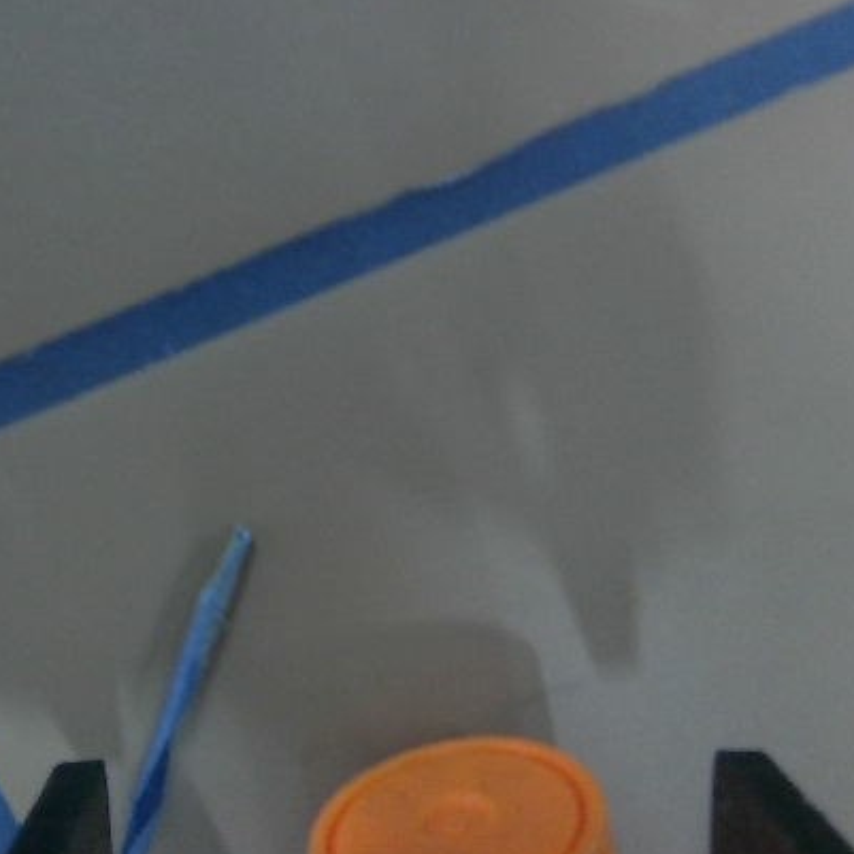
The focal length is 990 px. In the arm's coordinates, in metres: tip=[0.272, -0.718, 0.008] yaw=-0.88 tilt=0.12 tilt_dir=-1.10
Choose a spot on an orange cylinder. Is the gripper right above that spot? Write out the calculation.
Orange cylinder: at (473, 835)
Where the gripper would land: (402, 779)
Gap right in the picture: about 0.008 m
Gap up in the picture: about -0.001 m
Picture right, in the arm's axes = (cos(yaw), sin(yaw)) = (cos(-0.88), sin(-0.88)) = (0.637, -0.771)
Picture up, in the arm's axes = (-sin(yaw), cos(yaw)) = (0.771, 0.637)
Move = gap right * picture right + gap up * picture up = 0.008 * (0.637, -0.771) + (-0.001) * (0.771, 0.637) = (0.004, -0.007) m
Target = tip + move = (0.272, -0.718) + (0.004, -0.007) = (0.276, -0.725) m
Length of the move = sqrt(0.004^2 + (-0.007)^2) = 0.008 m
Lined up (within 0.02 m)? 0.008 < 0.02, so yes
